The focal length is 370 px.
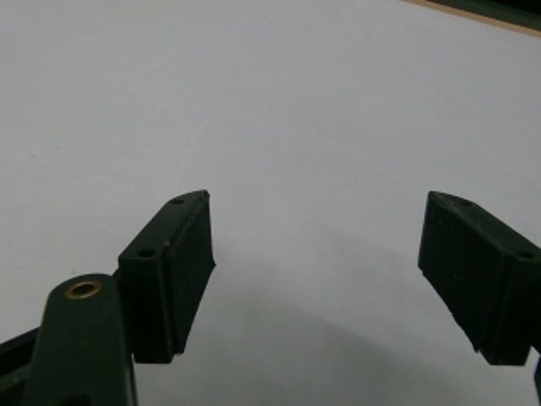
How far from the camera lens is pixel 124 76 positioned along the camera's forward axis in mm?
196

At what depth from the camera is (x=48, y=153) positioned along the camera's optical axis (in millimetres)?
153

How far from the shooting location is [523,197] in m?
0.17

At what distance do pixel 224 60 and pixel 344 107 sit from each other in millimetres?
78

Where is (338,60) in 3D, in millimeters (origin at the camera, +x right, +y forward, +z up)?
(45, 236, 93)

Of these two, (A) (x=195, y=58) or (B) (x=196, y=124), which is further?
(A) (x=195, y=58)

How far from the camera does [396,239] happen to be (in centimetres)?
14.5

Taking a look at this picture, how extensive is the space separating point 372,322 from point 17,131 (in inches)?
6.41

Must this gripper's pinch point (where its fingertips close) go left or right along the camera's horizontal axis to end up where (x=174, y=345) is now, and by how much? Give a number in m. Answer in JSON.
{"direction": "left", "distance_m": 0.032}

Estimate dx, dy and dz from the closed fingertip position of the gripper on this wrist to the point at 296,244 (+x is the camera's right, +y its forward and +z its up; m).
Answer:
(-0.003, 0.026, -0.009)

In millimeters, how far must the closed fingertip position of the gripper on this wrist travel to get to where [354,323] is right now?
37

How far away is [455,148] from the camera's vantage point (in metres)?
0.19

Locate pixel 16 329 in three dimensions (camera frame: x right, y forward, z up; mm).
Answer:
(-72, 107, -36)

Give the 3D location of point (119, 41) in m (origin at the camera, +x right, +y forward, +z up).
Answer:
(-0.089, 0.219, 0.095)

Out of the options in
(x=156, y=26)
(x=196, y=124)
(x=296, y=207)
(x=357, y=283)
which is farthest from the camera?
(x=156, y=26)

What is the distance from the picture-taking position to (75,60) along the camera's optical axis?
7.87 inches

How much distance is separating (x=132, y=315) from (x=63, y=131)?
0.12 meters

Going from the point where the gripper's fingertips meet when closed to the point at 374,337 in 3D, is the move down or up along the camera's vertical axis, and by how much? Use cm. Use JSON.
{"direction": "down", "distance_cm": 3.7}

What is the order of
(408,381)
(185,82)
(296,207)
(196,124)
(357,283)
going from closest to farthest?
(408,381) → (357,283) → (296,207) → (196,124) → (185,82)

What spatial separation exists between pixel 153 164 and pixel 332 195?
0.08m

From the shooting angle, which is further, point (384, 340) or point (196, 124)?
point (196, 124)

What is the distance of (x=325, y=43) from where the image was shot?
9.88 inches

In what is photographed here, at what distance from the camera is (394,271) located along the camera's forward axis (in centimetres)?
13.5

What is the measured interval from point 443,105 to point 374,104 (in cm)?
4.6

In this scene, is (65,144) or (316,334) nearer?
(316,334)

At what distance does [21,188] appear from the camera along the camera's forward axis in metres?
0.14
